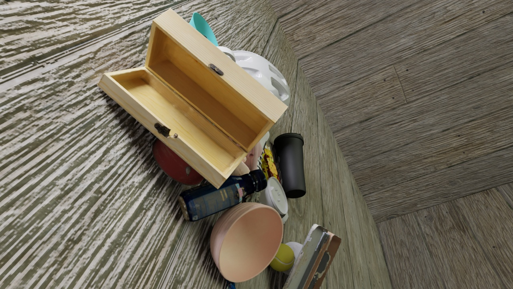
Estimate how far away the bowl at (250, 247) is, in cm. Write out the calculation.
Edge pixels: (245, 202), (245, 281)
Physical size across the view ≈ 14.9 cm
Size in pixels = 281 - 202 = 79 px
Focal length ≈ 370 px
Distance = focal length × physical size / size in pixels = 370 × 14.9 / 79 = 69.8 cm
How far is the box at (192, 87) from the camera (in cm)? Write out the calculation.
Edge pixels: (153, 20), (274, 124)
Physical size across the view ≈ 26.9 cm
Size in pixels = √((274 - 153)² + (124 - 20)²) = 160 px
Distance = focal length × physical size / size in pixels = 370 × 26.9 / 160 = 62.2 cm
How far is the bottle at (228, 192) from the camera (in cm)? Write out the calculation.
Edge pixels: (180, 208), (266, 180)
Physical size across the view ≈ 16.2 cm
Size in pixels = √((266 - 180)² + (208 - 180)²) = 90 px
Distance = focal length × physical size / size in pixels = 370 × 16.2 / 90 = 66.6 cm
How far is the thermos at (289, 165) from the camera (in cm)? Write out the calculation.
Edge pixels: (287, 132), (290, 198)
Physical size across the view ≈ 22.4 cm
Size in pixels = √((290 - 287)² + (198 - 132)²) = 66 px
Distance = focal length × physical size / size in pixels = 370 × 22.4 / 66 = 125.6 cm
